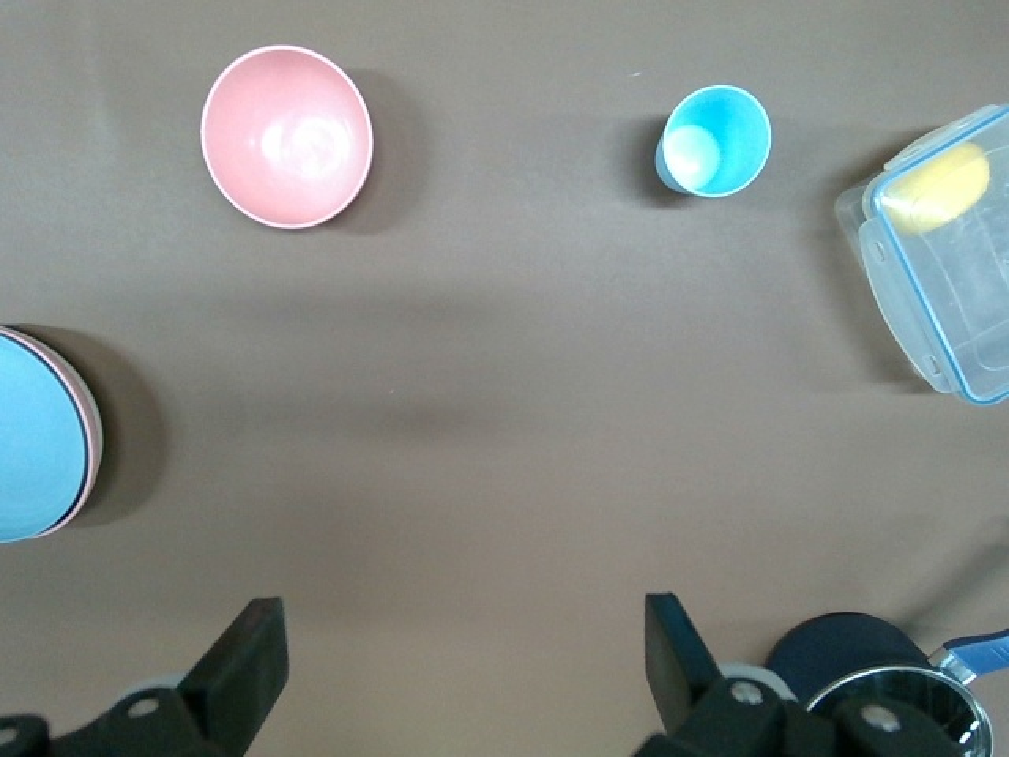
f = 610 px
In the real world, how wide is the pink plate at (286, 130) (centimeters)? 13.5
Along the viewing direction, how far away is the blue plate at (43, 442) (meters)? 0.567
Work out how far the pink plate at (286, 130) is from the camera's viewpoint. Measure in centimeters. 50.6
